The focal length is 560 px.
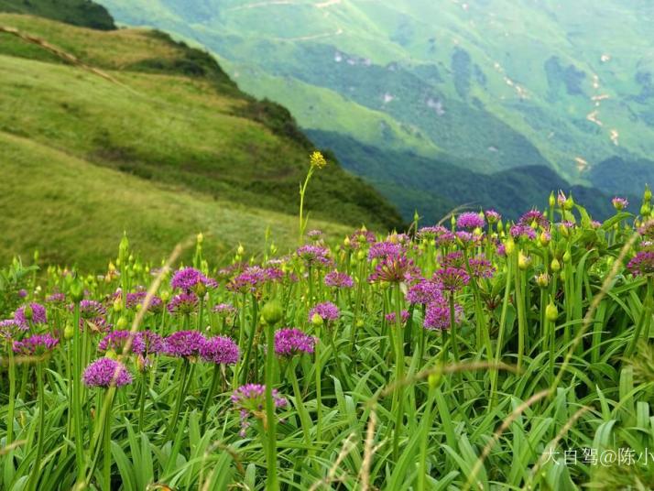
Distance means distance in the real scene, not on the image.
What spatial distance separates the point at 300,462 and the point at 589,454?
4.47 ft

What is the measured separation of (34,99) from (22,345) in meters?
66.4

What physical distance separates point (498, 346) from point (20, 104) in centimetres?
6552

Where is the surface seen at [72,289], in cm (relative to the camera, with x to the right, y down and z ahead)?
(-99, 17, 220)

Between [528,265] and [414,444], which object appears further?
[528,265]

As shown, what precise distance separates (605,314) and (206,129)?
6998 cm

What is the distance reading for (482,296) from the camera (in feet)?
13.2

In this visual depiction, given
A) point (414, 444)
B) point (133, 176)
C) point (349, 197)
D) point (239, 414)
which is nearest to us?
point (414, 444)

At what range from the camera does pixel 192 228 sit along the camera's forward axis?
39.2 meters

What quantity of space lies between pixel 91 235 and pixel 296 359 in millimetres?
34151

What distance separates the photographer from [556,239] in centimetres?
450

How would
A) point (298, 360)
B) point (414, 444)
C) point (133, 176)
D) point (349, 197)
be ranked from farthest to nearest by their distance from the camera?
point (349, 197) → point (133, 176) → point (298, 360) → point (414, 444)

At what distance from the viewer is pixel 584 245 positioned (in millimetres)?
4137

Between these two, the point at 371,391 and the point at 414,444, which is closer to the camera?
the point at 414,444

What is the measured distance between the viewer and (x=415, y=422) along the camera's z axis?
2975 millimetres

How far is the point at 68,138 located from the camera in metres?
57.3

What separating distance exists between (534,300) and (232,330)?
2373 millimetres

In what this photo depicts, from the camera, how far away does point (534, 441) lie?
2631mm

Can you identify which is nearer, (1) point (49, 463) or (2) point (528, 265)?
(1) point (49, 463)

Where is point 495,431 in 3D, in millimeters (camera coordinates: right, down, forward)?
(917, 1017, 3064)

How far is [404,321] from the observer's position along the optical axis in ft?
12.4

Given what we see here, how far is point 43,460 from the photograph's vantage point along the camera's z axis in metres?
2.74

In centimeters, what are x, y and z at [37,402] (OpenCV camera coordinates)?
(-195, 106, 378)
